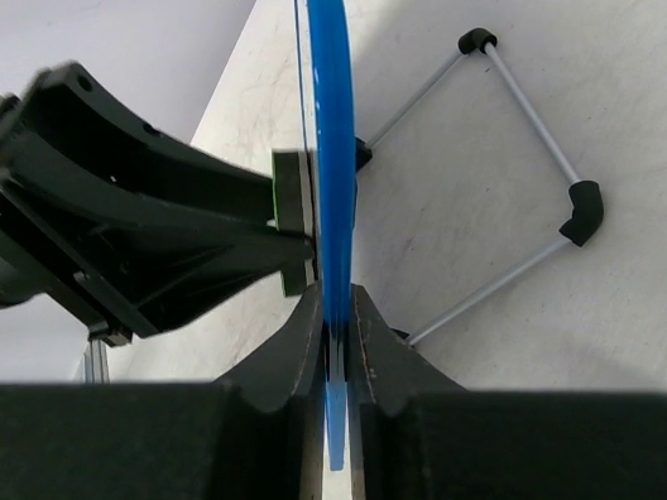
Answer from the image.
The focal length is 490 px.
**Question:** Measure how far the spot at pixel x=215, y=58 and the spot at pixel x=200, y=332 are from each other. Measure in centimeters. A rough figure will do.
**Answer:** 52 centimeters

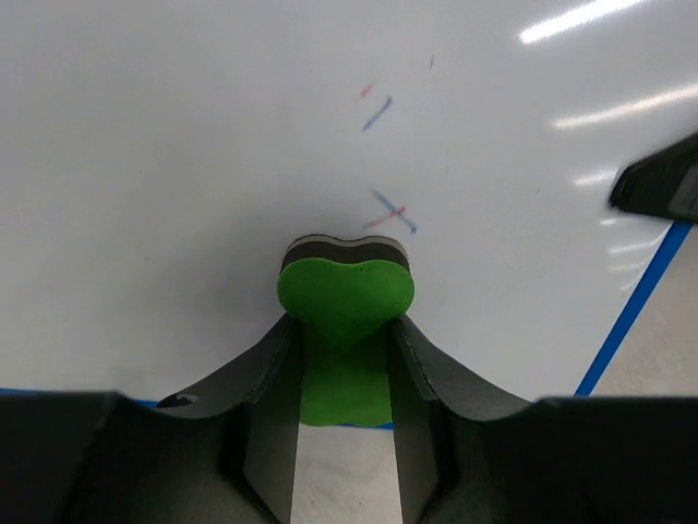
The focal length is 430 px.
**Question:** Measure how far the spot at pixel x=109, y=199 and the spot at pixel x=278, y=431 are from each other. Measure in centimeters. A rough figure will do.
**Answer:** 12 centimeters

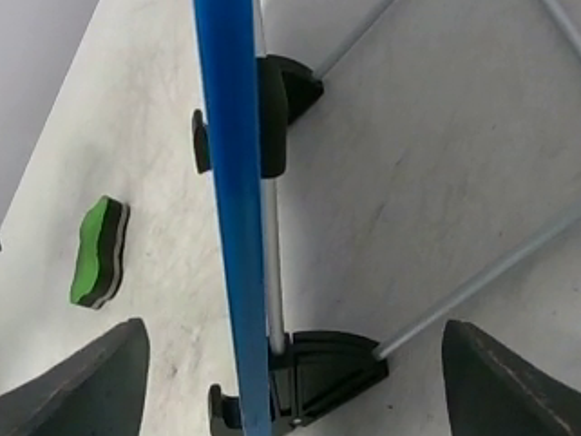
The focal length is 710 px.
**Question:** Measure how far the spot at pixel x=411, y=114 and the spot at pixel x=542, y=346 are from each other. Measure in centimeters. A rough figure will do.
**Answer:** 11 centimeters

